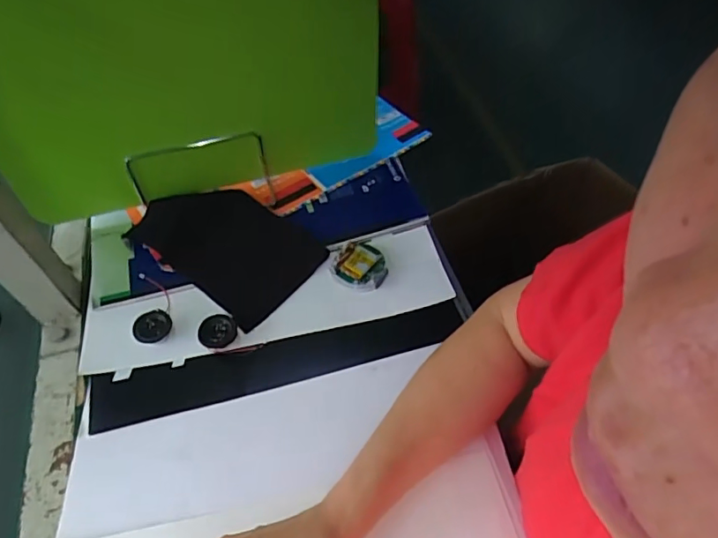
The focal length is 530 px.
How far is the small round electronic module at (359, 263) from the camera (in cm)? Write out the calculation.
Endpoints: (336, 251), (385, 277)
Real span ≈ 5.8 cm
Span in pixels = √((385 − 336)² + (277 − 251)²) = 55 px
Distance from the camera = focal length × real span ÷ span in pixels = 530 × 5.8 ÷ 55 = 55.9 cm
